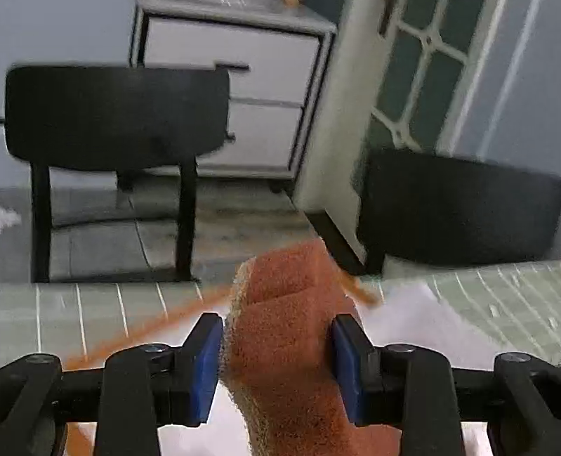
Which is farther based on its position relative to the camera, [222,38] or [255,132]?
[255,132]

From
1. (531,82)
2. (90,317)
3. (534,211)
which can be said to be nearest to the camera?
(90,317)

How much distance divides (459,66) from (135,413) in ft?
5.210

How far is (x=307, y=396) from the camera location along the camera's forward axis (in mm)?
129

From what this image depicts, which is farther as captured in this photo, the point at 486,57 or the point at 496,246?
the point at 486,57

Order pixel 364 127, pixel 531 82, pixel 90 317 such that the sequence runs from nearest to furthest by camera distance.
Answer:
pixel 90 317 < pixel 531 82 < pixel 364 127

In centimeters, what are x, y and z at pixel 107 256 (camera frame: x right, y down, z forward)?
(-59.3, 10.0, 173.4)

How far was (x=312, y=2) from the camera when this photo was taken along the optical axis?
2086 millimetres

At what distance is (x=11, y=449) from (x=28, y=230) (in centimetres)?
184.5

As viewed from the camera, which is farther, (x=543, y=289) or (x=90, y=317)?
(x=543, y=289)

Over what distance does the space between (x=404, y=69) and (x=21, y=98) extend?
1356mm

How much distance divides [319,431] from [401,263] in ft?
2.541

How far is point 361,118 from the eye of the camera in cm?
202.3

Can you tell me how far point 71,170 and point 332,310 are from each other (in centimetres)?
81.3

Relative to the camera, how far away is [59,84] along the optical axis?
782mm

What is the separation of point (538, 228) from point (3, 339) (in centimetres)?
83.4

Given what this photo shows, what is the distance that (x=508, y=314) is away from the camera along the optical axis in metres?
0.690

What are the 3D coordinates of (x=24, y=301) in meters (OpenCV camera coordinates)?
(-0.273, 0.081, 0.510)

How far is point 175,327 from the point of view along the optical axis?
41.1 cm

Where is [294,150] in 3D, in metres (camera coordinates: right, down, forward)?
(0.059, -0.325, 2.204)

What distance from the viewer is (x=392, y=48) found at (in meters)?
1.825

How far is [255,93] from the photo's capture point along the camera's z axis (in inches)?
78.52

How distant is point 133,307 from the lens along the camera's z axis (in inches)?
21.60
